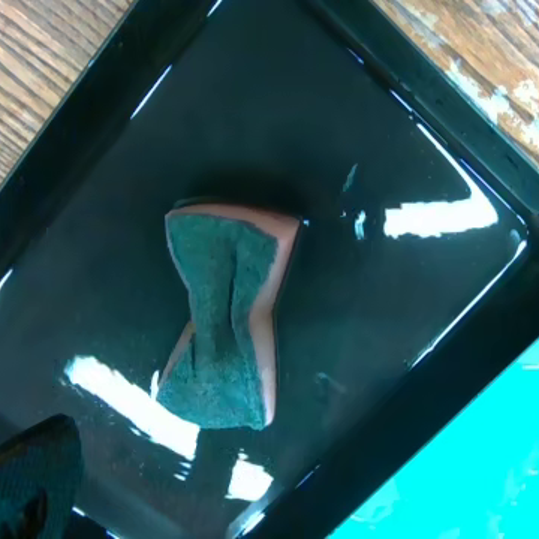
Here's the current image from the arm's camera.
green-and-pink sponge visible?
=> Yes.
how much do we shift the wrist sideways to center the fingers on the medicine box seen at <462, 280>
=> This photo doesn't show any medicine box.
